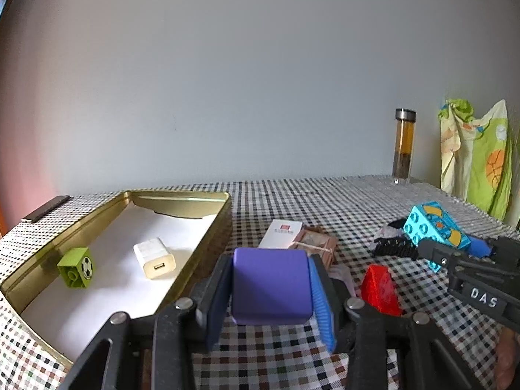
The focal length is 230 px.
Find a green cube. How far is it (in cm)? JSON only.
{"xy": [80, 270], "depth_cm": 16.6}
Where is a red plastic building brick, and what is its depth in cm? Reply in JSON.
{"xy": [377, 292], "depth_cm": 16.0}
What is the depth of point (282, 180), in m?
0.564
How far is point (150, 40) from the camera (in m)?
0.388
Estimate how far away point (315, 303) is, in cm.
9.5
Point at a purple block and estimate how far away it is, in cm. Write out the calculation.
Location: (271, 280)
Opposite edges: (232, 286), (310, 286)
Apparent size = 310 - 232 = 78 px
True size ≈ 3.7 cm
Distance = focal length · true size / apparent size = 230 · 3.7 / 78 = 10.9 cm
